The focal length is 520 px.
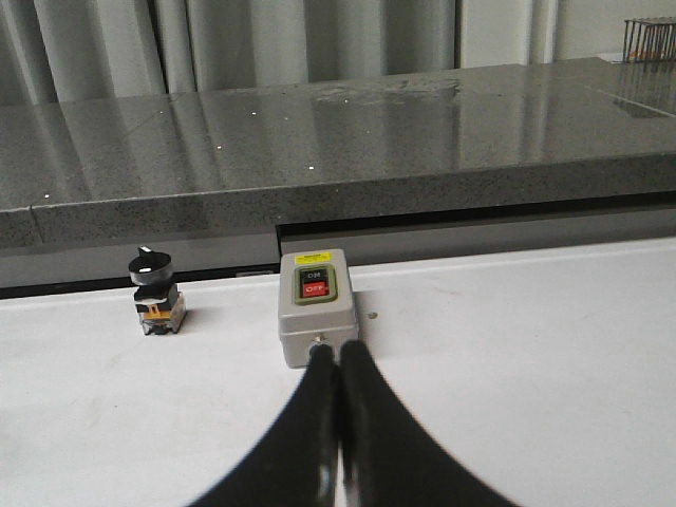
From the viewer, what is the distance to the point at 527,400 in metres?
0.356

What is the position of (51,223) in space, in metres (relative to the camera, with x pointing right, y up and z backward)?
(-0.268, 0.017, -0.495)

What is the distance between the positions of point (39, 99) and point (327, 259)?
91.4 centimetres

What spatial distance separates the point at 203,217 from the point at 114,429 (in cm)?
21.1

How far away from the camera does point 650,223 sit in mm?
546

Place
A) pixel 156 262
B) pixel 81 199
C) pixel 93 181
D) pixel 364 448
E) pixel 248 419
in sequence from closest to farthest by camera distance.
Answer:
pixel 364 448
pixel 248 419
pixel 156 262
pixel 81 199
pixel 93 181

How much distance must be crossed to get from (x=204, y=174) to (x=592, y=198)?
401mm

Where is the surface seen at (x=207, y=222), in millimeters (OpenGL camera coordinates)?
(-124, 18, -506)

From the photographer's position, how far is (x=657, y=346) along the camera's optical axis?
398 mm

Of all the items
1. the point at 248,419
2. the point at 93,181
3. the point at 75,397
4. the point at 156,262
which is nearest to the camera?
the point at 248,419

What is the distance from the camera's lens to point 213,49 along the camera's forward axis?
1.054 m

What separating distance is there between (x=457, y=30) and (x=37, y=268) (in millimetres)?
864

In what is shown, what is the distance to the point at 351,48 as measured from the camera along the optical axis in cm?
110.6

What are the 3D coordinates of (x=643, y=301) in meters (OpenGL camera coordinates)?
(0.266, -0.052, -0.452)

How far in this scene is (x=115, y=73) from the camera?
105.3cm

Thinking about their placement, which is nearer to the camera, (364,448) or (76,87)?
(364,448)

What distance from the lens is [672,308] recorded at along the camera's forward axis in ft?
1.443

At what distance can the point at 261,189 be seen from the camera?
1.630 feet

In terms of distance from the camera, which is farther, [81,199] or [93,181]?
[93,181]

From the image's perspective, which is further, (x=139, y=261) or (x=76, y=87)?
(x=76, y=87)

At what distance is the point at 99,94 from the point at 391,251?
844 millimetres

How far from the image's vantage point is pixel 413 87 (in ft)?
2.975

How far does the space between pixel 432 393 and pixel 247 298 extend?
0.208 m
